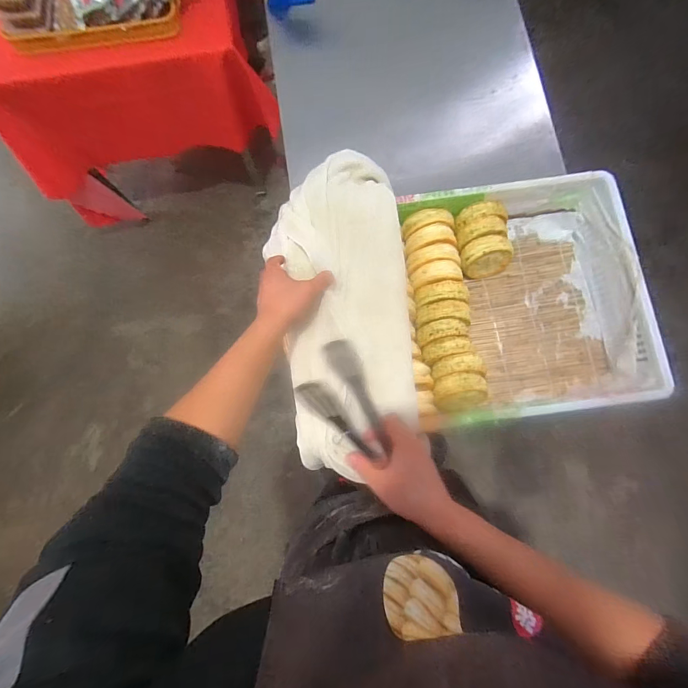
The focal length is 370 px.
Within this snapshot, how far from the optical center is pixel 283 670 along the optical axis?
0.216 meters

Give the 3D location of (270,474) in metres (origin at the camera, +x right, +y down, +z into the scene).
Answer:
(-0.293, 0.525, 1.468)

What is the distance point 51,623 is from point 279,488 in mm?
1326

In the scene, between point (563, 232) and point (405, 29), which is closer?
point (563, 232)

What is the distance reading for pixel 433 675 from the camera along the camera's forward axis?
0.726 feet

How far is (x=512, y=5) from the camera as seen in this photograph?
84.2cm

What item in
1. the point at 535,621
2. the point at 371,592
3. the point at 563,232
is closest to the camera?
the point at 371,592

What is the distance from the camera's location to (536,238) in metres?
0.761

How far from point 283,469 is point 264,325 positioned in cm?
113.6

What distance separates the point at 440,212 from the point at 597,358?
0.423 metres

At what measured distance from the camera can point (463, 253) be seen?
692 millimetres

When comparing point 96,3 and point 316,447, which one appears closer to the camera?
point 316,447

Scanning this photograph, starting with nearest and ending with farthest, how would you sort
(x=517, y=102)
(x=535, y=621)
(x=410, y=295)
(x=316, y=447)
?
(x=535, y=621) < (x=316, y=447) < (x=410, y=295) < (x=517, y=102)

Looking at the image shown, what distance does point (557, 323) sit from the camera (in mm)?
734

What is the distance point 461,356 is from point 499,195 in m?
0.309

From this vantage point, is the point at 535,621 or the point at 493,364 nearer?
the point at 535,621

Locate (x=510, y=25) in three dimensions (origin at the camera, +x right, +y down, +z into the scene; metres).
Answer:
(0.388, -0.744, 0.855)

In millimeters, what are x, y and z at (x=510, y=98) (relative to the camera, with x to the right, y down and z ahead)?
(422, -622, 928)

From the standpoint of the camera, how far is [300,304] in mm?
537

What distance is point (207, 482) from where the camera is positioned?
0.353 meters

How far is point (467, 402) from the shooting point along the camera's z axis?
2.183 feet

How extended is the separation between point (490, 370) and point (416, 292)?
0.223m

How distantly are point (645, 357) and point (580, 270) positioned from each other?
0.211 metres
